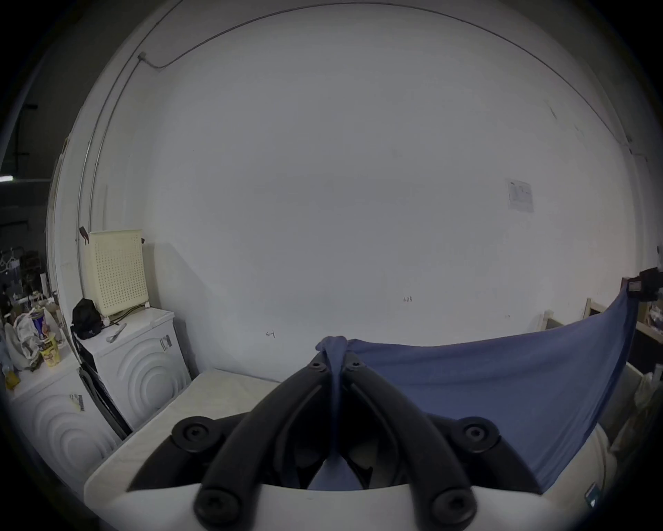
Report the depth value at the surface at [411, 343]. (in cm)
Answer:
82.4 centimeters, roughly.
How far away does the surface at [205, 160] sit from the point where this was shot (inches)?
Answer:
It's about 32.9 inches away.
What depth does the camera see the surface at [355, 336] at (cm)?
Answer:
The camera is 85.4 centimeters from the surface at [355, 336].
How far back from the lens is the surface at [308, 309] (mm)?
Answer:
Depth: 866 millimeters.
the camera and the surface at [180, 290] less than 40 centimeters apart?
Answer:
No
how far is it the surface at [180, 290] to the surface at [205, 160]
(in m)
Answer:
roughly 0.775 meters
